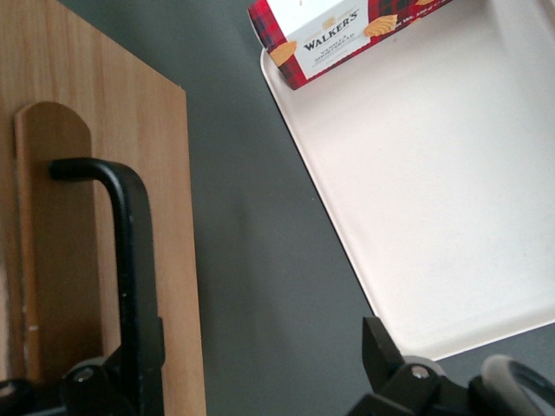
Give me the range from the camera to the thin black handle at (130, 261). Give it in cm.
11.0 cm

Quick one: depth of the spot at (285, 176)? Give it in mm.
374 mm

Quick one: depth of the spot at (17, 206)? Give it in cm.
11.8 cm

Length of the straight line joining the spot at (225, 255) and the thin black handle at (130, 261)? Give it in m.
0.287 m

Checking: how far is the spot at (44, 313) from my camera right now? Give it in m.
0.117 m

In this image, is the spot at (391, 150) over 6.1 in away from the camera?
Yes

